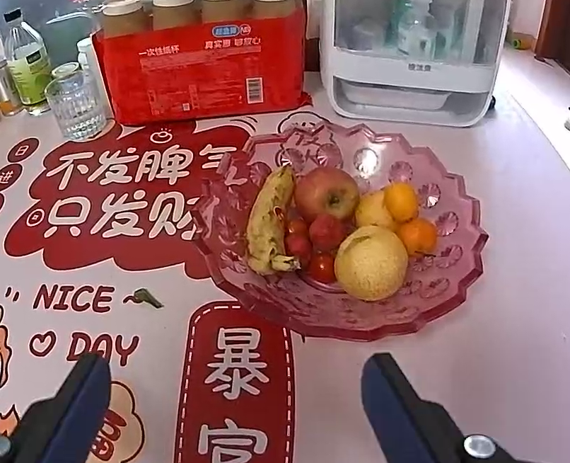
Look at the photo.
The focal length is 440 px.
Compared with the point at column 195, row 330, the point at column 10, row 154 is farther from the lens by 0.200 m.
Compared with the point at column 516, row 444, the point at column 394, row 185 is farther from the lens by 0.092 m.
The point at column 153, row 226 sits 0.476 m from the camera.
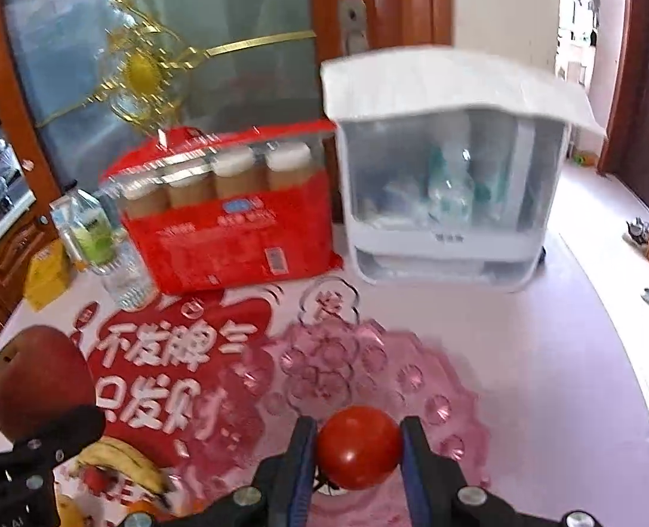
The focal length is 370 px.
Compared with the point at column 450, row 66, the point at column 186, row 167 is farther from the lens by 0.114 m.
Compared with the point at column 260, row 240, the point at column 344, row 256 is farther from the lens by 0.082 m.
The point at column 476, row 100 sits 0.310 m from the camera.
